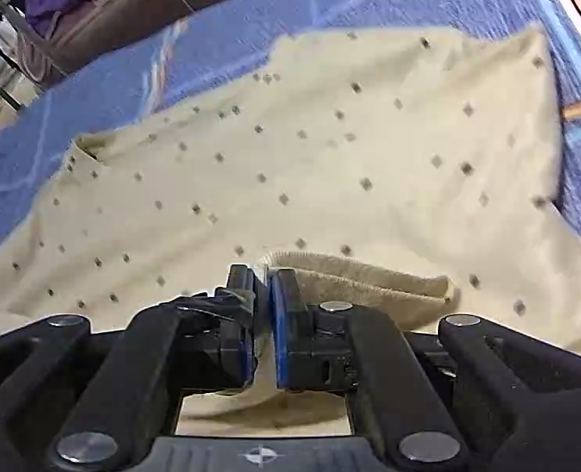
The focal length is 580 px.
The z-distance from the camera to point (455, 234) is 22 cm.
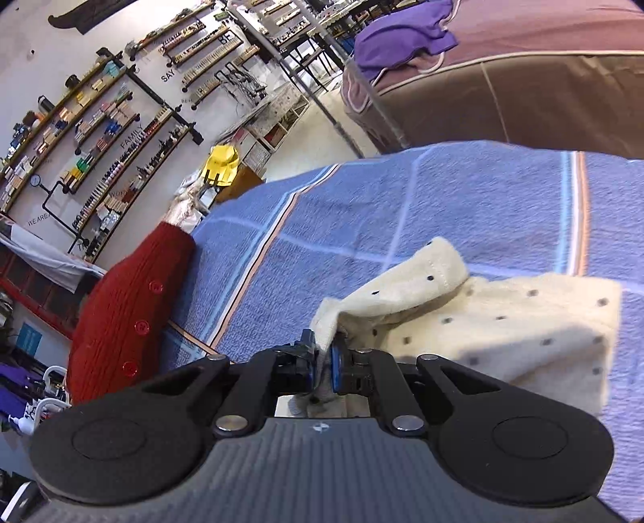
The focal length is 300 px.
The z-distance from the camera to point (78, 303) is 153 cm.
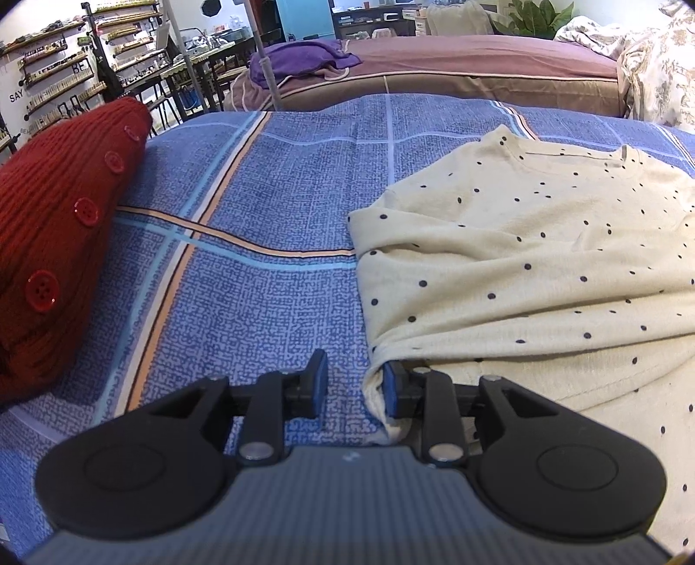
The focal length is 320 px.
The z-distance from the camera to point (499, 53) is 64 cm.
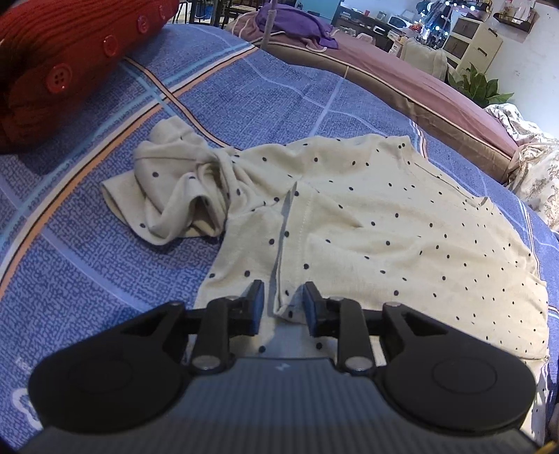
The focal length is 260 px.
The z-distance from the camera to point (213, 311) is 9 cm.
